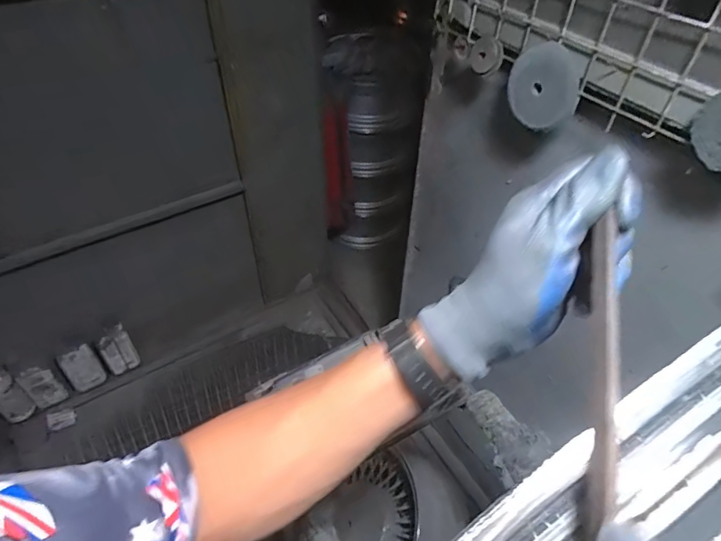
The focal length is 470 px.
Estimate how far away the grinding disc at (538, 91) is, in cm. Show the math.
Edge pixels: (543, 42), (543, 130)
Actual size ≈ 11.8 cm
Apparent size = 130 − 42 = 88 px
Distance = focal length × actual size ÷ apparent size = 470 × 11.8 ÷ 88 = 63.0 cm
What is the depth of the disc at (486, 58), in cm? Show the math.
Edge pixels: (485, 35), (485, 75)
Actual size ≈ 5.9 cm
Apparent size = 75 − 35 = 40 px
Distance = focal length × actual size ÷ apparent size = 470 × 5.9 ÷ 40 = 69.3 cm
